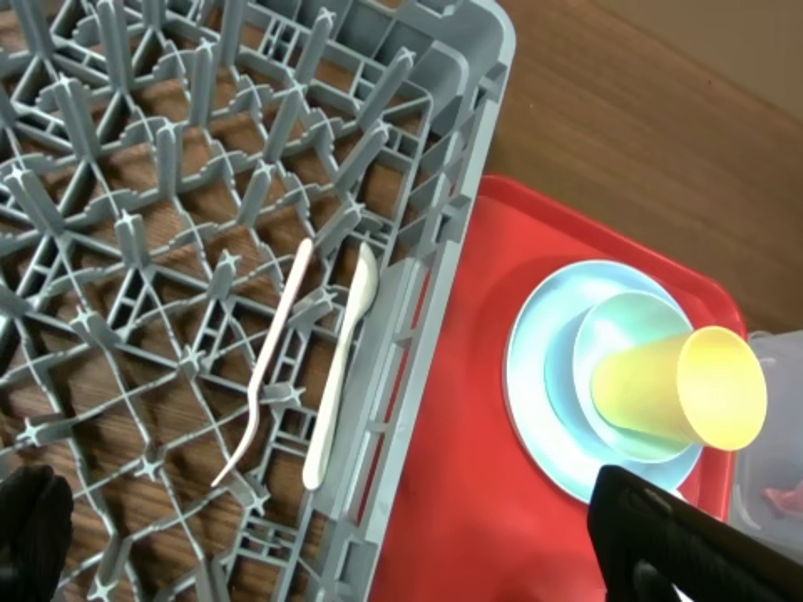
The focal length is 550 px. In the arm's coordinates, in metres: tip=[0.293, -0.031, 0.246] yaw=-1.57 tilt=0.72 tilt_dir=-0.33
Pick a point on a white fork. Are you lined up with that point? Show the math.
White fork: pixel (265, 358)
Where the gripper would land if lowered straight down: (216, 441)
Offset right in the image ≈ 0.025 m
Offset up in the image ≈ 0.049 m
Image right, in the arm's axes = (cos(yaw), sin(yaw)) = (cos(-1.57), sin(-1.57)) = (0.001, -1.000)
Image up, in the arm's axes = (-sin(yaw), cos(yaw)) = (1.000, 0.001)
Move = offset right × image right + offset up × image up = 0.025 × (0.001, -1.000) + 0.049 × (1.000, 0.001) = (0.049, -0.025) m
Goal = tip + move = (0.293, -0.031) + (0.049, -0.025) = (0.342, -0.056) m
Length of the move = √(0.049² + (-0.025)²) = 0.055 m
Lined up (within 0.02 m)? 0.055 ≥ 0.02, so no
